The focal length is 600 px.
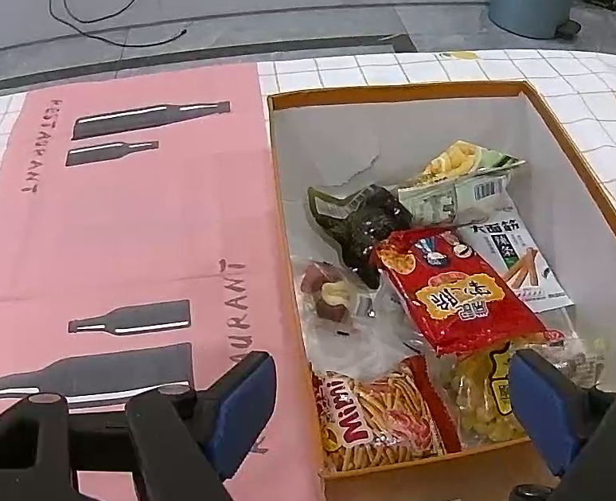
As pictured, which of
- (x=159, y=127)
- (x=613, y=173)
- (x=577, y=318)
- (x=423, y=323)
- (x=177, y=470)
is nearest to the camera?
(x=177, y=470)

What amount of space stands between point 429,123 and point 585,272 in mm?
172

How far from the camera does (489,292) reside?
38.3 centimetres

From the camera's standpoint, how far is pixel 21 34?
1525 millimetres

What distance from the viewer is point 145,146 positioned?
0.574 metres

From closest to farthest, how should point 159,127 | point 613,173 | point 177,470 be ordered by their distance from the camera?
point 177,470
point 613,173
point 159,127

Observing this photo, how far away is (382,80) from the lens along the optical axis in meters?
0.643

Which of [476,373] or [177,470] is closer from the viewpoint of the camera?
[177,470]

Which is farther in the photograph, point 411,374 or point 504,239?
point 504,239

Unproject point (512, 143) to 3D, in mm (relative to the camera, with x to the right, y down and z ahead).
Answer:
(173, -91, 480)

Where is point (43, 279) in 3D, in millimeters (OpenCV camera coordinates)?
(-224, 26, 466)

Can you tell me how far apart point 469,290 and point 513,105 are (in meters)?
0.173

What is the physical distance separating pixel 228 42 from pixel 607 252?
1.366 metres

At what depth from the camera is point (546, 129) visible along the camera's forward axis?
16.55 inches

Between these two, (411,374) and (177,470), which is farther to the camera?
(411,374)

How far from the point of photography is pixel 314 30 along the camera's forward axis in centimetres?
155.9

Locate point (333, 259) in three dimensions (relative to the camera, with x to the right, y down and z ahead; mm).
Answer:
(19, 7, 461)

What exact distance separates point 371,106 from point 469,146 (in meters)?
0.082

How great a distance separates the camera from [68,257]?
0.481 m

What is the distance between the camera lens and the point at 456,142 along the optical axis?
444mm

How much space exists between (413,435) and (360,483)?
97mm

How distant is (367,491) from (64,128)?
509 mm

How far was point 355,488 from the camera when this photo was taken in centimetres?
25.6
